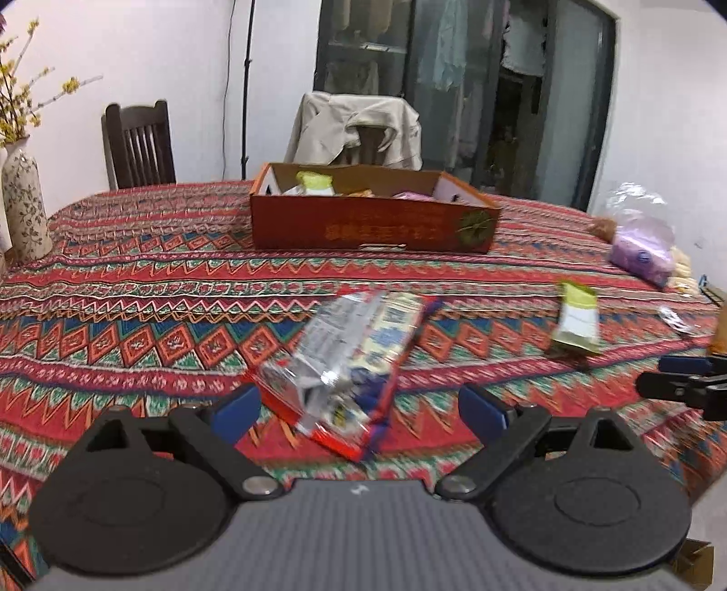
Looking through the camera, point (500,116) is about 2973 millimeters away.
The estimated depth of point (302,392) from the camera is 195 millimeters.
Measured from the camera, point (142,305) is 278 millimeters away.
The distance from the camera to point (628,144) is 1876 millimeters.
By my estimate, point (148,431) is 80 millimeters from the camera.
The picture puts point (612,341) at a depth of 296 millimeters.
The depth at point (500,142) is 3241 millimeters.
